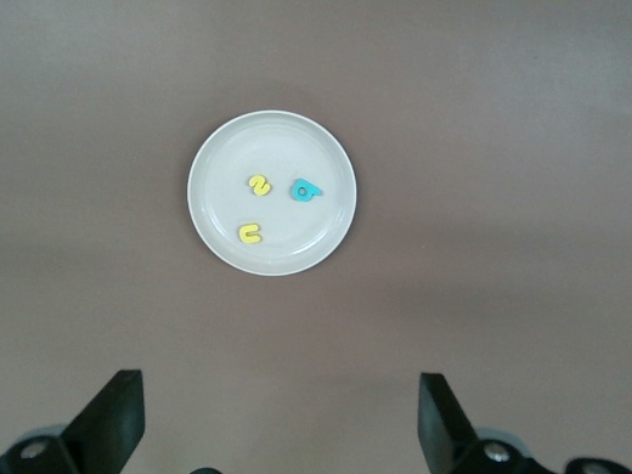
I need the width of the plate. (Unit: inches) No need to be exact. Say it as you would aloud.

Eight inches

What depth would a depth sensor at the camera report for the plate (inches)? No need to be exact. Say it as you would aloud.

Twenty-three inches

